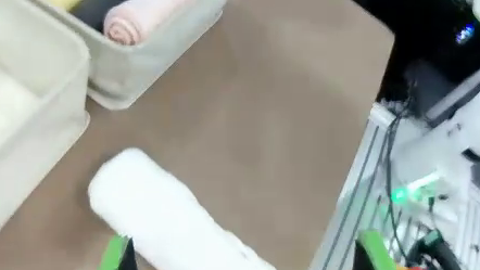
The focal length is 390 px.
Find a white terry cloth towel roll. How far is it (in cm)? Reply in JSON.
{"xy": [149, 208], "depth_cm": 36.8}
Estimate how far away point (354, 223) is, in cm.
72.1
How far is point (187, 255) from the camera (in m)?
0.364
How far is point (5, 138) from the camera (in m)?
0.287
